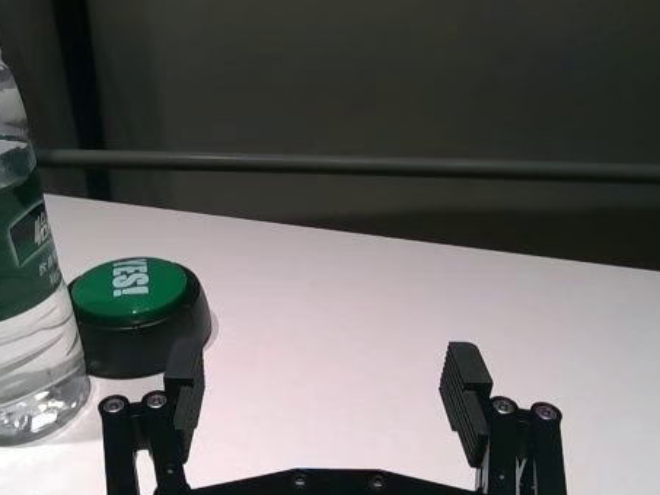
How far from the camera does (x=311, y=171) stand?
0.797 m

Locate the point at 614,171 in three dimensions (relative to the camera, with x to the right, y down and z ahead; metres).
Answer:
(0.339, -0.090, 0.719)

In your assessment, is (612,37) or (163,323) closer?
(163,323)

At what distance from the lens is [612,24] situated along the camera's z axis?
2.512 feet

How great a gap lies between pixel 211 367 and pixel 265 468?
0.079 m

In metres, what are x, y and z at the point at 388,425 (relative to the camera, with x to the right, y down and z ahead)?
(0.029, 0.089, 0.282)

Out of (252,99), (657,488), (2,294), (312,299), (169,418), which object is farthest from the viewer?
(252,99)

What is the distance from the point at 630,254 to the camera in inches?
35.16

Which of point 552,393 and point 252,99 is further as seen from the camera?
point 252,99

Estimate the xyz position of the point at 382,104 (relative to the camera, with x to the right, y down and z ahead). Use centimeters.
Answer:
(7.4, -20.7, 85.6)

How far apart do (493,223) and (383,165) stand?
0.793 feet

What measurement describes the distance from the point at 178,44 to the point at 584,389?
2.477 feet

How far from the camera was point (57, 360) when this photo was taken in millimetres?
256

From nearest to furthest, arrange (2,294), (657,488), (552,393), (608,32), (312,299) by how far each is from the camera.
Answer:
(2,294), (657,488), (552,393), (312,299), (608,32)

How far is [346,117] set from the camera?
87.3 cm

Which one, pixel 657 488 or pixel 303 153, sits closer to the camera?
pixel 657 488

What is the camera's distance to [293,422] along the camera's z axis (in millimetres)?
281

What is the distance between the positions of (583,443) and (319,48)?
0.682 metres

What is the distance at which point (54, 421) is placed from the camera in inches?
10.28

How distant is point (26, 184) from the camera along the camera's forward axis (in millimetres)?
222

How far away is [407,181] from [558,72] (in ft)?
0.815

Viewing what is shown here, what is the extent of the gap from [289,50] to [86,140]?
0.386 metres

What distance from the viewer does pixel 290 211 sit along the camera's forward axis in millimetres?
958
